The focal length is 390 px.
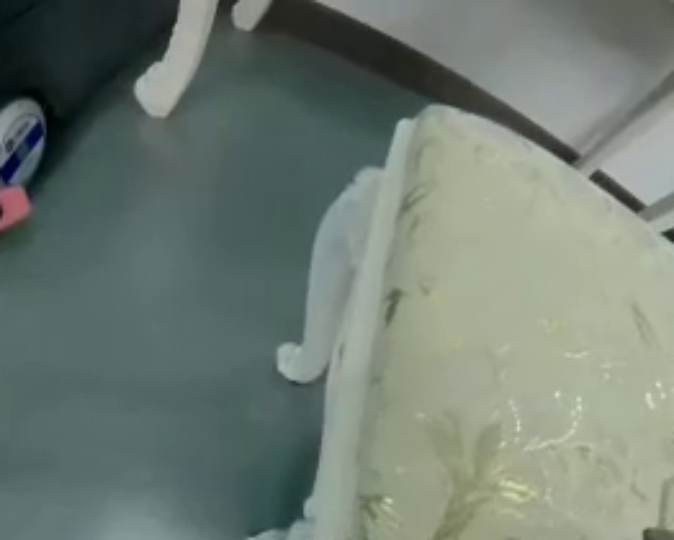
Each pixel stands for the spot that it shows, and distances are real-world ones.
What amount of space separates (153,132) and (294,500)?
1.991ft

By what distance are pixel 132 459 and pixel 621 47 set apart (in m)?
1.205

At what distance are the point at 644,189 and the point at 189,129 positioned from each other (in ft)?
4.090

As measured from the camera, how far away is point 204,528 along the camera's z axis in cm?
38.6

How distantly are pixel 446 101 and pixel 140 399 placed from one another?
0.961 meters

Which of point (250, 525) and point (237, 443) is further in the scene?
point (237, 443)

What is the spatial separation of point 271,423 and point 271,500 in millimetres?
93

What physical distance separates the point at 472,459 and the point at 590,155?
1108 millimetres

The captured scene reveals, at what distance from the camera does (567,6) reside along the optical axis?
2.417 ft

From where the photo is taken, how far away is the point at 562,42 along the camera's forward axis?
2.630 ft

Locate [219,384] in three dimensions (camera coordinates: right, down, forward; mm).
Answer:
(-149, 134, 486)

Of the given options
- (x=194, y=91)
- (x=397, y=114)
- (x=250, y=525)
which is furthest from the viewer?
(x=397, y=114)

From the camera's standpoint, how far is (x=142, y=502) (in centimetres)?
38.7

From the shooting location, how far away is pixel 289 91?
2.751 ft

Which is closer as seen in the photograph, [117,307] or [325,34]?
[117,307]

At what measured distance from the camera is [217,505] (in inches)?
15.88

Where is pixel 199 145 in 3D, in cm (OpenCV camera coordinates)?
(-23.4, -20.9, 69.1)

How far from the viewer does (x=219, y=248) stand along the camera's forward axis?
0.596m

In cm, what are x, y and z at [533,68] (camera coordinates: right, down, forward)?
(44.7, -53.3, 87.7)

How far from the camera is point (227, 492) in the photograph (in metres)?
0.415

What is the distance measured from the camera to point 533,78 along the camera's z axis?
898mm

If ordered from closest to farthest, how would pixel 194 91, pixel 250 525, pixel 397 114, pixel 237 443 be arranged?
1. pixel 250 525
2. pixel 237 443
3. pixel 194 91
4. pixel 397 114
